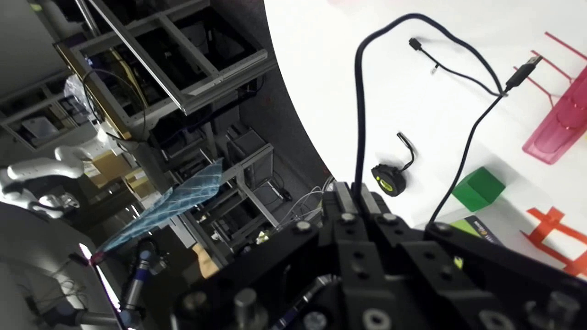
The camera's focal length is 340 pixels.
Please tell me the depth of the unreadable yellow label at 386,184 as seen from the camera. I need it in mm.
822 millimeters.
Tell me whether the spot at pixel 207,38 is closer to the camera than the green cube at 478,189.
No.
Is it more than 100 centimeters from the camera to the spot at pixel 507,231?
No.
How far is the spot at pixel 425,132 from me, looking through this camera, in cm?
65.7 centimeters.
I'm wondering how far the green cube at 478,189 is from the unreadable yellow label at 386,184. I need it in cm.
26.5 centimeters.
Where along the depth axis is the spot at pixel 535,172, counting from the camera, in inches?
20.3 inches.
